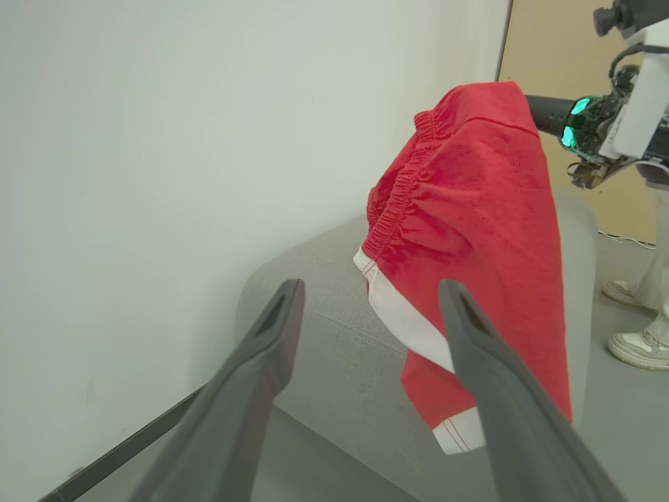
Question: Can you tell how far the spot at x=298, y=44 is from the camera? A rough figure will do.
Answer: 62 cm

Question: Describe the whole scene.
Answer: A red garment with white trim lies over a grey padded seat beside a pale wall. Two dark gripper fingers reach in from the bottom, and another robot arm with green lights is at the upper right. A person's light-coloured shoes are partly visible on the grey floor at the right.

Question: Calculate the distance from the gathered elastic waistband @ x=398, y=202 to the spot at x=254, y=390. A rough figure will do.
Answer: 20 cm

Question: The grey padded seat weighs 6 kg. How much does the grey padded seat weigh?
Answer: 6 kg

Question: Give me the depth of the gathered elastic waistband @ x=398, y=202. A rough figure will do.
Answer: 25 cm

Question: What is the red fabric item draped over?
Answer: A grey padded seat

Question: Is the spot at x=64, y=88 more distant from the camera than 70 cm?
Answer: Nope

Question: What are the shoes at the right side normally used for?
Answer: They are worn on the feet to protect them while walking.

